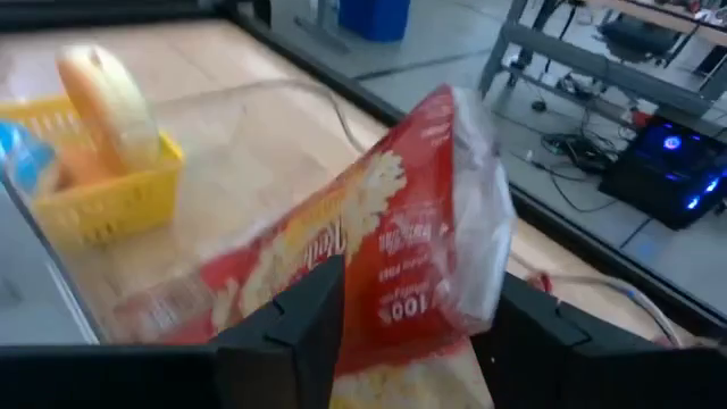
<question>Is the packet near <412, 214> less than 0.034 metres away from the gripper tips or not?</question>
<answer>Yes</answer>
